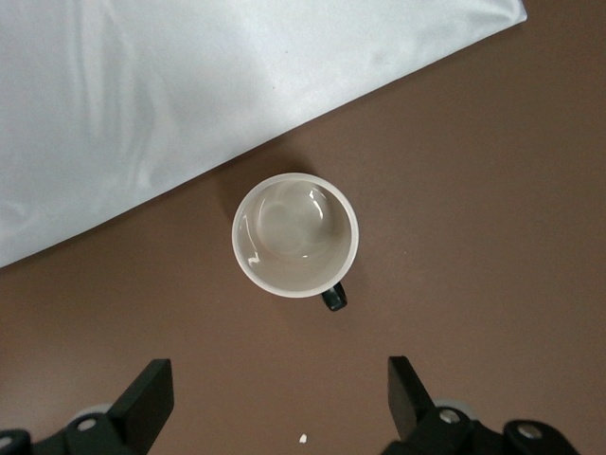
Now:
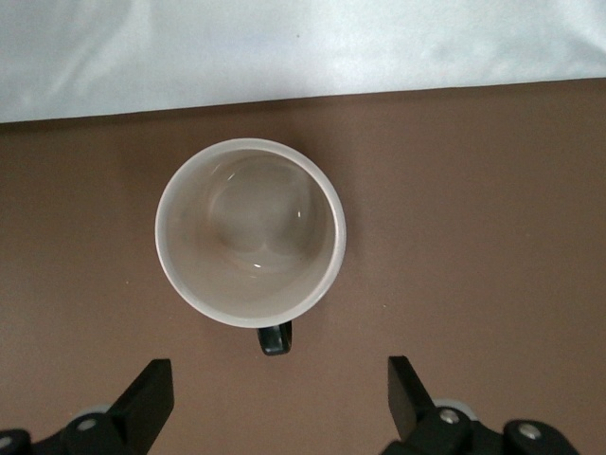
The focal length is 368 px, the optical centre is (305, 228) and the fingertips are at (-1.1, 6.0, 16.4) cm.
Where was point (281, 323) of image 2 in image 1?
[334, 285]
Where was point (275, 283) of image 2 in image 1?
[321, 263]
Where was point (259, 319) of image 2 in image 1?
[319, 288]
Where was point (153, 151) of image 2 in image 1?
[203, 205]
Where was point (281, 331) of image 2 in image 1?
[336, 290]
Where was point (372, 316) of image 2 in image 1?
[399, 262]
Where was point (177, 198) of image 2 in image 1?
[241, 231]
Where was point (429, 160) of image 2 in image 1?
[398, 136]
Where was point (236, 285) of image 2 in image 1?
[296, 273]
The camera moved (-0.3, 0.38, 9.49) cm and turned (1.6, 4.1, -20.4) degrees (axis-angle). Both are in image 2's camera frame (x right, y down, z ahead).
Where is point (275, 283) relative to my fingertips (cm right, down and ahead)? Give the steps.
Match in image 1: (321, 263)
Lens distortion: small
Corrected for the turn = (321, 263) rotated by (-1.6, -4.1, 20.4) degrees = (280, 272)
Disparity in y = 272 − 283 = -11 px
Pixels from centre = 272 − 228 = 44 px
Depth = (focal length × move down − pixels from centre × move ahead) / disparity = (368 × 0.38 − 44 × 9.49) / (-11) = (139.84 − 417.56) / (-11) = -277.72 / (-11) = 25.2 cm
Right of the camera = (x − centre x) × depth / focal length = (275 − 305) × 25.2 / 368 = -2.1 cm
Down from the camera = (y − centre y) × depth / focal length = (283 − 228) × 25.2 / 368 = 3.8 cm
Offset = (right, down, depth) − fingertips = (-2.1, 3.8, 25.2) − (-1.1, 6.0, 16.4) = (-1.0, -2.2, 8.8) cm
If I closed now, would that point be between the fingertips? no
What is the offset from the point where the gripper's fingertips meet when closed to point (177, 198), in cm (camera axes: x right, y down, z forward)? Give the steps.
Match in image 1: (241, 231)
Lens distortion: small
Corrected for the turn = (241, 231) rotated by (-1.6, -4.1, 20.4) degrees = (215, 214)
Disparity in x = 215 − 177 = 38 px
Pixels from centre = 215 − 305 = -90 px
Depth = (focal length × move right − pixels from centre × move ahead) / disparity = (368 × (-0.3) − (-90) × 9.49) / 38 = (-110.4 − (-854.1)) / 38 = 743.7 / 38 = 19.6 cm
Right of the camera = (x − centre x) × depth / focal length = (177 − 305) × 19.6 / 368 = -6.8 cm
Down from the camera = (y − centre y) × depth / focal length = (198 − 228) × 19.6 / 368 = -1.6 cm
Offset = (right, down, depth) − fingertips = (-6.8, -1.6, 19.6) − (-1.1, 6.0, 16.4) = (-5.7, -7.6, 3.2) cm
If I closed now, would that point be between the fingertips? no
